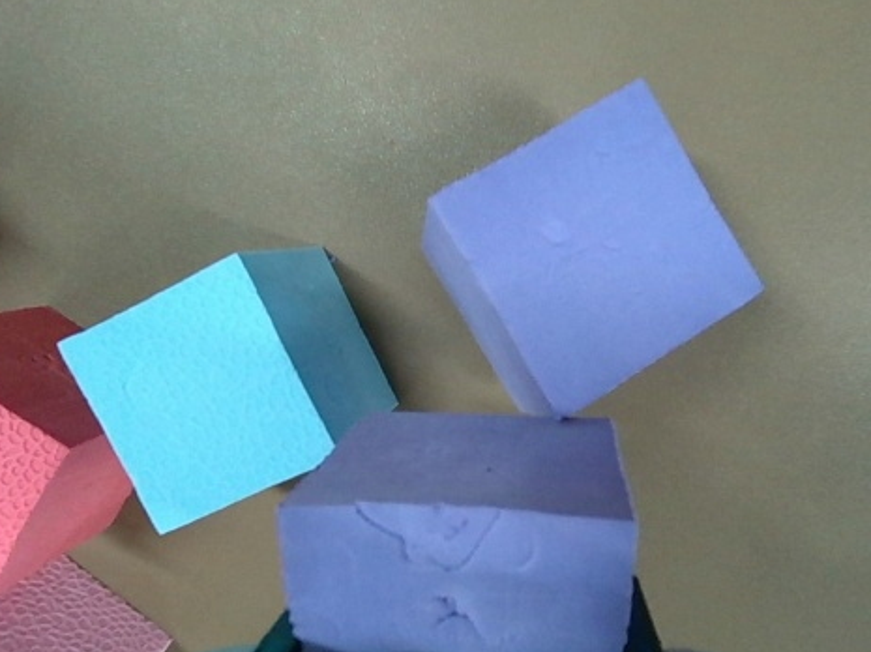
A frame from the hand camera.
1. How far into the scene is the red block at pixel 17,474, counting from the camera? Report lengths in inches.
7.9 inches
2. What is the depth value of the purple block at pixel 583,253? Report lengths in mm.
171 millimetres
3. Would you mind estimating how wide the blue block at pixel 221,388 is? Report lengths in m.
0.080 metres
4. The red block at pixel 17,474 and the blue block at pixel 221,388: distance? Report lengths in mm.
66 millimetres
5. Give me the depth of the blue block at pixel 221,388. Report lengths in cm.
19.2 centimetres
